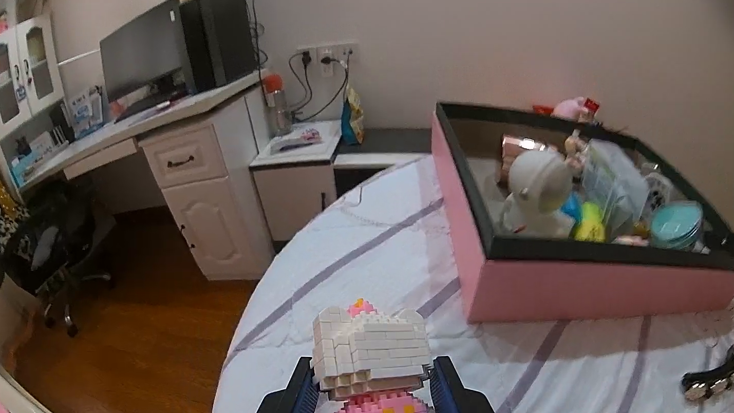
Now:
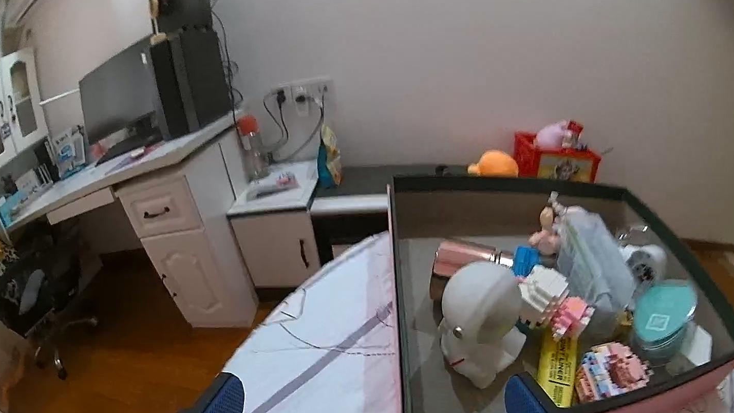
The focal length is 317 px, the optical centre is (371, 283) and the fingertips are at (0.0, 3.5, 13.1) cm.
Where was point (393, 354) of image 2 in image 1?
[450, 231]
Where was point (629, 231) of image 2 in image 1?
[642, 168]
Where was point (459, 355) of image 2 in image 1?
[521, 224]
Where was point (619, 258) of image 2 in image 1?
[635, 174]
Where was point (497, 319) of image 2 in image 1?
[553, 187]
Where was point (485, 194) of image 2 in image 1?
[519, 127]
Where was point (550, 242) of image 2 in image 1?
[574, 166]
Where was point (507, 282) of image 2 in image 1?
[558, 162]
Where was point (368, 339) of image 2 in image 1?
[425, 221]
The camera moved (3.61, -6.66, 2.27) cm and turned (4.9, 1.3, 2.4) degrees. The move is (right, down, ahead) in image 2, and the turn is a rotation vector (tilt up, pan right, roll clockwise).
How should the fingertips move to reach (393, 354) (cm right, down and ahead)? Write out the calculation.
Match in image 1: (450, 231)
Lens distortion: small
Without the rotation = (450, 231) rotated by (-4.9, -1.3, -2.4) degrees = (440, 256)
Disparity in y = 256 - 354 = -98 px
Pixels from centre = 256 - 283 = -27 px
Depth = (focal length × move down - pixels from centre × move ahead) / disparity = (317 × (-6.66) - (-27) × 2.27) / (-98) = (-2111.22 - (-61.29)) / (-98) = -2049.93 / (-98) = 20.9 cm
Right of the camera = (x - centre x) × depth / focal length = (393 - 371) × 20.9 / 317 = 1.5 cm
Down from the camera = (y - centre y) × depth / focal length = (354 - 283) × 20.9 / 317 = 4.7 cm
Offset = (right, down, depth) - fingertips = (1.5, 4.7, 20.9) - (0.0, 3.5, 13.1) = (1.5, 1.2, 7.8) cm
Between the fingers? no
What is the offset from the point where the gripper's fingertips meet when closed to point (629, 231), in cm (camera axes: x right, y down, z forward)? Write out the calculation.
Match in image 1: (642, 168)
Lens distortion: too large to triangulate
Estimated depth ≈ 21.8 cm
Right of the camera ≈ 24.0 cm
Down from the camera ≈ -4.8 cm
Offset = (right, down, depth) - fingertips = (24.0, -4.8, 21.8) - (0.0, 3.5, 13.1) = (24.0, -8.3, 8.7) cm
Between the fingers? no
